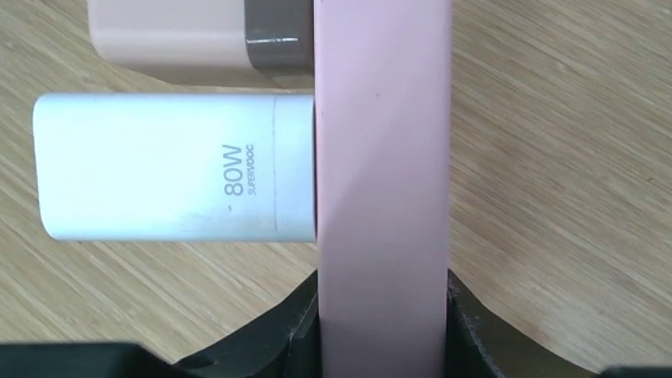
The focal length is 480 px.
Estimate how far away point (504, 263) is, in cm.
25.8
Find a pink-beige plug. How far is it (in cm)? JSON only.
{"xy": [184, 12], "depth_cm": 9.0}
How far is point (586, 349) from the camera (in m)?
0.249
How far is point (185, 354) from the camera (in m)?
0.297
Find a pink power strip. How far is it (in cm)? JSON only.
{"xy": [380, 149], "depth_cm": 9.4}
